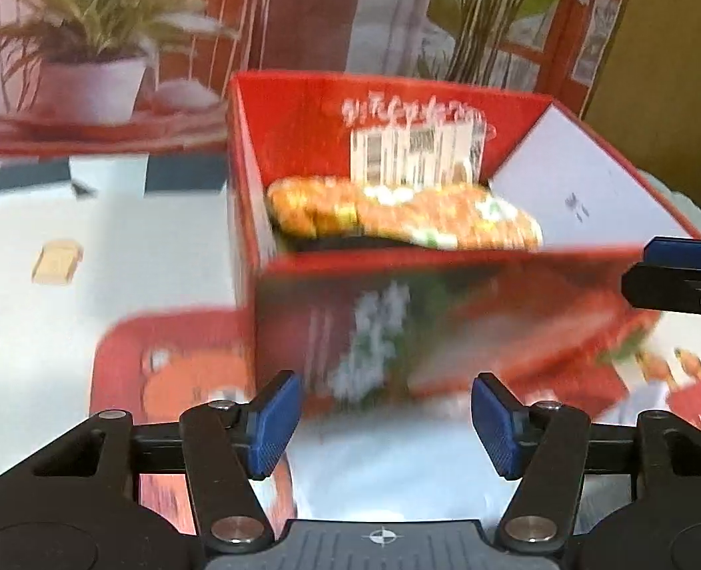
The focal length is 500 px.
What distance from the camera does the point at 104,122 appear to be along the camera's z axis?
0.572 m

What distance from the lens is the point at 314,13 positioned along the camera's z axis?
0.543 m

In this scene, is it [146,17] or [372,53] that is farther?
[372,53]

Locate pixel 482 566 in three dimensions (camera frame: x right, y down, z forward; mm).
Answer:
(16, 35, 53)

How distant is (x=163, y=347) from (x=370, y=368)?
0.145 meters

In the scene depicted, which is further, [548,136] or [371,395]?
[548,136]

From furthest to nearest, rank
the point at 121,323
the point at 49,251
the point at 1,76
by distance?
the point at 1,76
the point at 49,251
the point at 121,323

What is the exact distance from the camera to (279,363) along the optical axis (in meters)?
0.250

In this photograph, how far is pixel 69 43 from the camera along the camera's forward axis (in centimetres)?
48.6

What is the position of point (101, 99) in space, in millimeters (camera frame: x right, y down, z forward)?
(-322, -232, 550)

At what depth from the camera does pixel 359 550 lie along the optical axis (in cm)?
5.8

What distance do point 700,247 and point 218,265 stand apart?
1.090ft

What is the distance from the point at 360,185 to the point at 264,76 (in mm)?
127

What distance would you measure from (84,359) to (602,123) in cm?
77.9

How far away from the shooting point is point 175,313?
0.344 m

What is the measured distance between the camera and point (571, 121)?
414mm

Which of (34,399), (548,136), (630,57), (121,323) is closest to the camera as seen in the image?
(34,399)

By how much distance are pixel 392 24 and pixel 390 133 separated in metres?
0.250

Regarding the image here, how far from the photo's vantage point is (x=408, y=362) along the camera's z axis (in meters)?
0.276

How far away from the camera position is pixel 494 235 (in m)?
0.358

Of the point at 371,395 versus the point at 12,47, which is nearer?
the point at 371,395

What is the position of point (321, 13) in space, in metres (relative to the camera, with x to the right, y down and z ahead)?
(-0.040, -0.330, 0.546)

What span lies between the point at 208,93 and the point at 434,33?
0.304m
